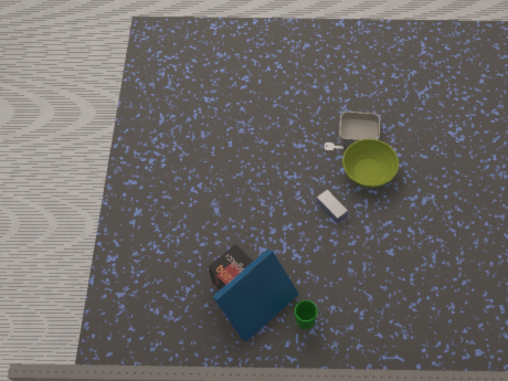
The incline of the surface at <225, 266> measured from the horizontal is 0 deg.
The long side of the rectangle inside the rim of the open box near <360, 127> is 7.9 centimeters.
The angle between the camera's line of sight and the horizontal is 58 deg.
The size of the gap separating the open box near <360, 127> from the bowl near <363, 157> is 0.8 centimeters.
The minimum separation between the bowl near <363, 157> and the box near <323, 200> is 4.9 centimeters.
